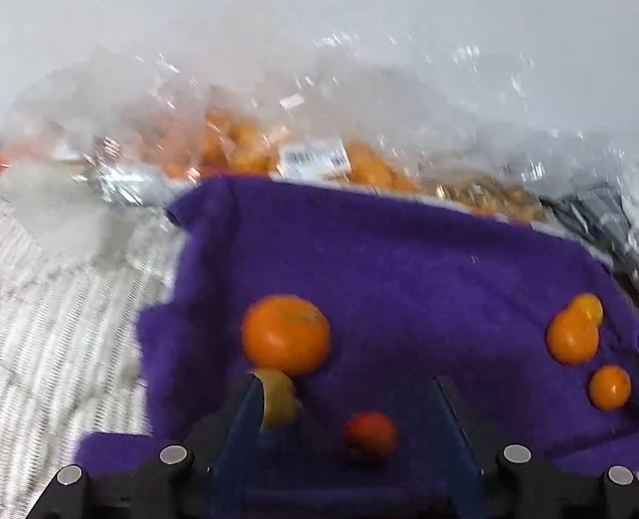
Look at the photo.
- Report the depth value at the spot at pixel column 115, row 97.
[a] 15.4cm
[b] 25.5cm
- [b]
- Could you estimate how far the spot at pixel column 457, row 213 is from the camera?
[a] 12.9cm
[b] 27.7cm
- [b]
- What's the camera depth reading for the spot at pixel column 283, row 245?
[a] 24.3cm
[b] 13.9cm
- [a]
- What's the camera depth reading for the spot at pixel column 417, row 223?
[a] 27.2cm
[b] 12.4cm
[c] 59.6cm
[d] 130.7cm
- [a]
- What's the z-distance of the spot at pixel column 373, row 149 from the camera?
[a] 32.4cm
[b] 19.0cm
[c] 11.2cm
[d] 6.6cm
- [a]
